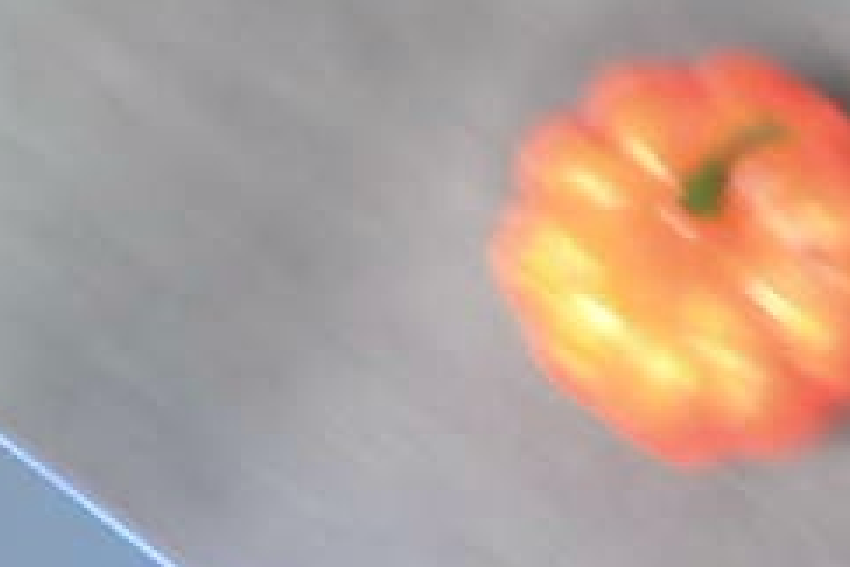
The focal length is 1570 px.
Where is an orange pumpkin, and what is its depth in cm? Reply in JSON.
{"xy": [708, 246], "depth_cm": 29.6}
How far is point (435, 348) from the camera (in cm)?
36.6
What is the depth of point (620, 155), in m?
0.309
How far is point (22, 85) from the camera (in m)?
0.430
